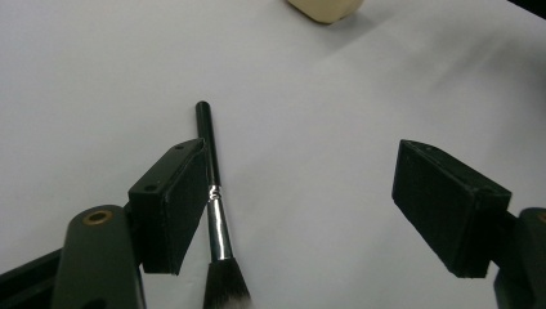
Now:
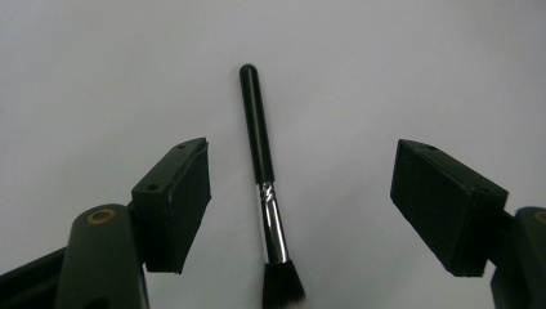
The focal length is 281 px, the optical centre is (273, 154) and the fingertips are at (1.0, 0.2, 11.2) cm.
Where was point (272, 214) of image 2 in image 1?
[214, 211]
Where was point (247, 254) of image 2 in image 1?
[192, 260]
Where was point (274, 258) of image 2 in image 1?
[216, 254]
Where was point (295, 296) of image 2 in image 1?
[237, 292]
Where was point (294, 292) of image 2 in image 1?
[235, 287]
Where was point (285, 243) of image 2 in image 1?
[228, 241]
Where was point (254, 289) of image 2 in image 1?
[196, 296]
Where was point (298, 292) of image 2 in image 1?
[240, 289]
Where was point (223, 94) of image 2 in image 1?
[179, 122]
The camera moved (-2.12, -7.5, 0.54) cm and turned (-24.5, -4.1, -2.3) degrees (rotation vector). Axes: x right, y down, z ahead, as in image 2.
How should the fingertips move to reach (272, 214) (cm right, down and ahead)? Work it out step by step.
In image 1: (214, 211)
Lens distortion: small
Without the rotation = (214, 211) rotated by (24.5, 4.1, 2.3) degrees = (235, 87)
Parallax in y = 87 - 214 = -127 px
Pixels from centre = 87 - 154 = -67 px
Depth = (focal length * move down - pixels from centre * move ahead) / parallax = (281 * (-7.5) - (-67) * 0.54) / (-127) = (-2107.5 - (-36.18)) / (-127) = -2071.32 / (-127) = 16.3 cm
Right of the camera = (x - centre x) * depth / focal length = (272 - 273) * 16.3 / 281 = -0.1 cm
Down from the camera = (y - centre y) * depth / focal length = (214 - 154) * 16.3 / 281 = 3.5 cm
From the fingertips = (right, down, depth) - fingertips = (-0.1, 3.5, 16.3) - (1.0, 0.2, 11.2) = (-1.1, 3.3, 5.1) cm
Would closing now pinch that exact spot? no
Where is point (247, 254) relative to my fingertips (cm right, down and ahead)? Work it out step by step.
In image 1: (192, 260)
Lens distortion: small
Without the rotation = (192, 260) rotated by (24.5, 4.1, 2.3) degrees = (216, 132)
Parallax in y = 132 - 254 = -122 px
Pixels from centre = 132 - 154 = -22 px
Depth = (focal length * move down - pixels from centre * move ahead) / parallax = (281 * (-7.5) - (-22) * 0.54) / (-122) = (-2107.5 - (-11.88)) / (-122) = -2095.62 / (-122) = 17.2 cm
Right of the camera = (x - centre x) * depth / focal length = (247 - 273) * 17.2 / 281 = -1.6 cm
Down from the camera = (y - centre y) * depth / focal length = (254 - 154) * 17.2 / 281 = 6.1 cm
From the fingertips = (right, down, depth) - fingertips = (-1.6, 6.1, 17.2) - (1.0, 0.2, 11.2) = (-2.6, 5.9, 6.0) cm
Would closing now pinch that exact spot? no
